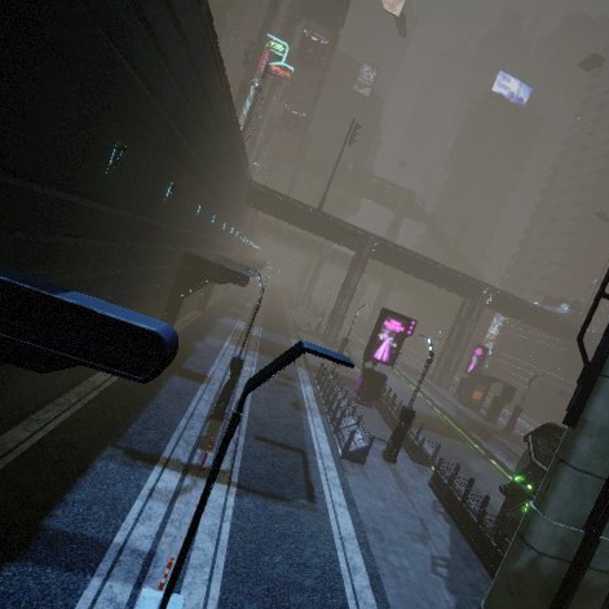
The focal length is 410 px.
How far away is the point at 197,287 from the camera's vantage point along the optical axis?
23234 mm

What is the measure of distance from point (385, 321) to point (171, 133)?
15.3 m

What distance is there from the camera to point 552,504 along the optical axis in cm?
735

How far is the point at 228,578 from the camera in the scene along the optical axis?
8.27 m

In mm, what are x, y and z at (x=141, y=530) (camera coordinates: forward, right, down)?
(8833, -3398, 4784)

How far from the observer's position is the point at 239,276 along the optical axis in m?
23.1

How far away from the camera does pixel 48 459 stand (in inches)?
400

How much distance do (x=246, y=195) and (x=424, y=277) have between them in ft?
63.3

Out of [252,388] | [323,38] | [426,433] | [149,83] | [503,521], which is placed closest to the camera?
[252,388]

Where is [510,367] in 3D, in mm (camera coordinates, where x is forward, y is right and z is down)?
(53744, 28141, 8728)

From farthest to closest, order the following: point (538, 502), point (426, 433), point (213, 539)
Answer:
1. point (426, 433)
2. point (213, 539)
3. point (538, 502)

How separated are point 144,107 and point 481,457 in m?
27.7

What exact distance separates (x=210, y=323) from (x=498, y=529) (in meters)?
24.1

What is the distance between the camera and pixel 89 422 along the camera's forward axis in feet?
40.7

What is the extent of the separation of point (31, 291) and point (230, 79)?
71705 millimetres

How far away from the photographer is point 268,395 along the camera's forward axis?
20460mm

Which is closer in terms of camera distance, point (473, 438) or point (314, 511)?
point (314, 511)

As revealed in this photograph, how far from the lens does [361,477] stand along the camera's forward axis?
14912mm

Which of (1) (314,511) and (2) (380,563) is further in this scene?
(1) (314,511)

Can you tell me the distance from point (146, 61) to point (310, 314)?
192 feet

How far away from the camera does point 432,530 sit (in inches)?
506

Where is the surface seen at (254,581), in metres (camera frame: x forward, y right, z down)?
(8.41, -1.03, 5.74)
